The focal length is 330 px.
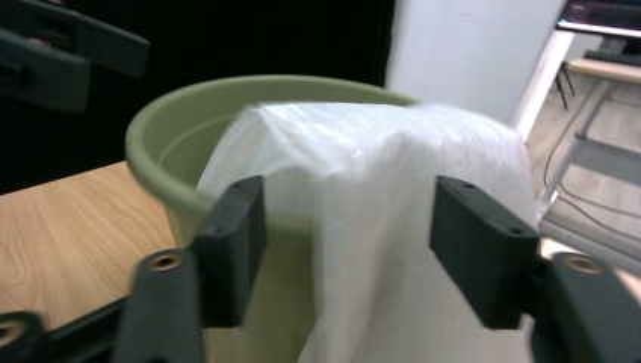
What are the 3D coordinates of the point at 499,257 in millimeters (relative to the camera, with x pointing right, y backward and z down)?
(39, -71, 17)

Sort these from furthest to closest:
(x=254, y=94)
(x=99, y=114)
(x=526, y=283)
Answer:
(x=99, y=114) → (x=254, y=94) → (x=526, y=283)

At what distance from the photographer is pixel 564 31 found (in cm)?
138.7

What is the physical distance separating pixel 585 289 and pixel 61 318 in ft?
1.228

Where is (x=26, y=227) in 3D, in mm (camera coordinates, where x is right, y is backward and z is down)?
(-343, -382, 55)

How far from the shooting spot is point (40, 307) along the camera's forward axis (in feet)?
0.973

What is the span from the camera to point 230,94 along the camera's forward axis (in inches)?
10.78

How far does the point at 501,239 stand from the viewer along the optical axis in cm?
7.0

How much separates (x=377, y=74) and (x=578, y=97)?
303.0 centimetres

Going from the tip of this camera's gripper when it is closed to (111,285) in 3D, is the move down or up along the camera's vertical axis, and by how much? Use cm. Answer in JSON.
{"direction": "down", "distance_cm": 9.6}

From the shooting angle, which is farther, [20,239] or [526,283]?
[20,239]

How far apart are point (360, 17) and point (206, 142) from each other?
131.0cm

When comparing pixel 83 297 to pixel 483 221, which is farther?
pixel 83 297

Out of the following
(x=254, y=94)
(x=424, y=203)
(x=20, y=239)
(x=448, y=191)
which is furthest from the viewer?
(x=20, y=239)

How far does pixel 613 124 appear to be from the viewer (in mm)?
2897

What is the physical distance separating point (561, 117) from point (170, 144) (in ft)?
11.793

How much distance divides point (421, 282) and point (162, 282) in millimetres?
107

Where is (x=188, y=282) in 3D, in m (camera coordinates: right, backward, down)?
(-0.024, -0.060, 0.019)

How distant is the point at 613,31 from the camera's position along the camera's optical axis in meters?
1.304

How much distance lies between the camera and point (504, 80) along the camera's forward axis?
60.54 inches

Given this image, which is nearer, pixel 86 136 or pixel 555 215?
pixel 86 136

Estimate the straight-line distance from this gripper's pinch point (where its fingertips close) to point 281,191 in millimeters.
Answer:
23

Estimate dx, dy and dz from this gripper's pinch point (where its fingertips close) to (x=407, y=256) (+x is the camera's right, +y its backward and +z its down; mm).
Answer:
(27, -21, 24)

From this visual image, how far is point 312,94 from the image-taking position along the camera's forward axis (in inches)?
11.76

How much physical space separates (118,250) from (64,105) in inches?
10.99

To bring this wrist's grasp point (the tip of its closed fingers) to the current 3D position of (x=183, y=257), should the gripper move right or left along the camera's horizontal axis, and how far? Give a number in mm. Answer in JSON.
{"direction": "left", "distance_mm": 36}

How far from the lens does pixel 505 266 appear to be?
0.070 m
